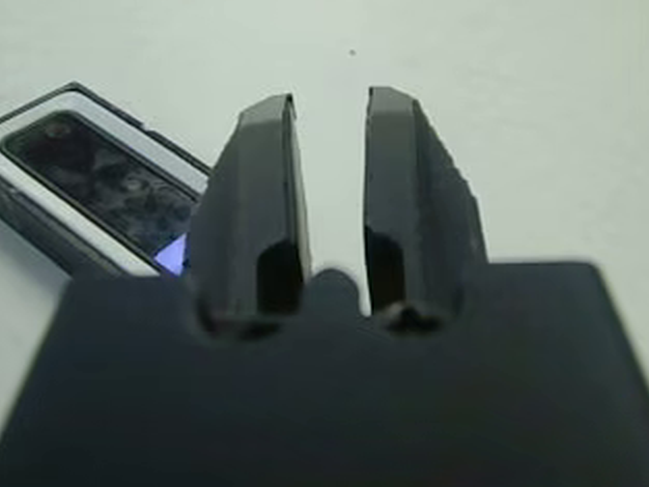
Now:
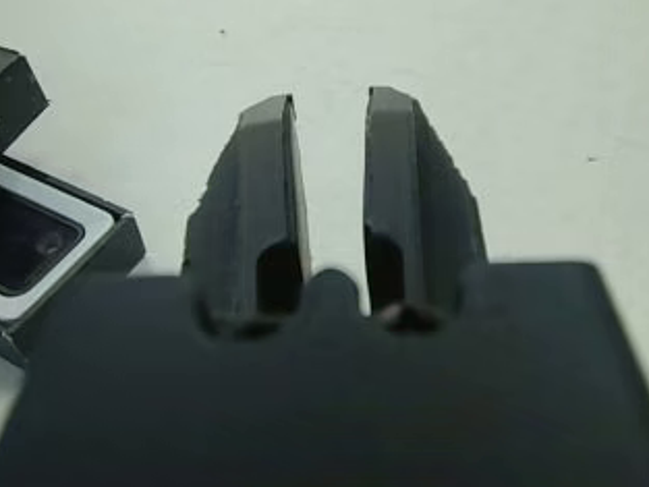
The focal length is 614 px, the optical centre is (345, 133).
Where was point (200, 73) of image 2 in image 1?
[334, 89]
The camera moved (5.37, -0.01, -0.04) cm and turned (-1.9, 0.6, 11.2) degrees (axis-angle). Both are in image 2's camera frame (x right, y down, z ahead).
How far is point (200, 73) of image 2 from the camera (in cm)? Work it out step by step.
Match in image 1: (334, 89)
Lens distortion: small
Corrected for the turn = (334, 89) rotated by (1.9, -0.6, -11.2) degrees = (317, 72)
Shift in x = 317 - 200 = 117 px
Pixels from centre = 317 - 345 = -28 px
Depth = (focal length * move right - pixels from centre * move ahead) / shift = (614 * 5.37 - (-28) * (-0.04)) / 117 = (3297.18 - 1.12) / 117 = 3296.06 / 117 = 28.2 cm
